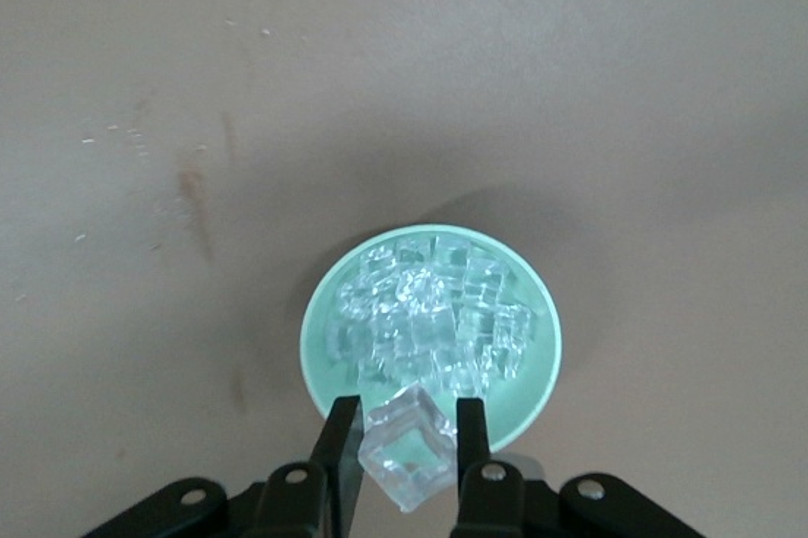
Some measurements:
After trading the spots of the stain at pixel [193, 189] and the ice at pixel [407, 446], which way would the ice have moved in the picture, right or left?

left

If this photo were turned upside down, would the ice show up to the right or left of the stain?

left

If the camera's far clipping plane were pulled steadily inward, which of the ice or the stain would get clipped first?

the stain

Suppose the stain and the ice were shifted, keeping their distances from the camera, so it looked straight through both. Which would be in front, the ice or the stain?

the ice

If this photo were turned upside down, which would then appear higher in it: the ice or the stain?

the ice

Pushing a blind up over this picture from the bottom, which disappears first: the ice or the stain?

the ice

